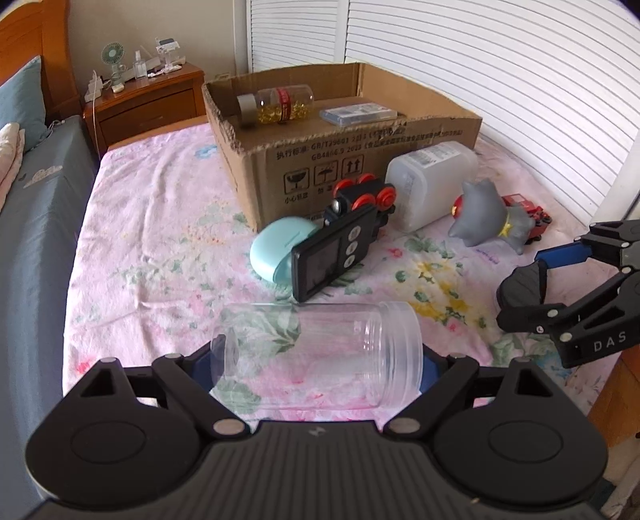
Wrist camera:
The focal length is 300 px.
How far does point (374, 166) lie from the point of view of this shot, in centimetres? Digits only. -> 23.4
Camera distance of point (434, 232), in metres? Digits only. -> 0.245
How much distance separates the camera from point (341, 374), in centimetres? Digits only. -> 11.9
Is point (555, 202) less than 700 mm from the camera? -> Yes
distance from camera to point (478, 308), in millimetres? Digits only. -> 198
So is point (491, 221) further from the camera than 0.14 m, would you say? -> Yes
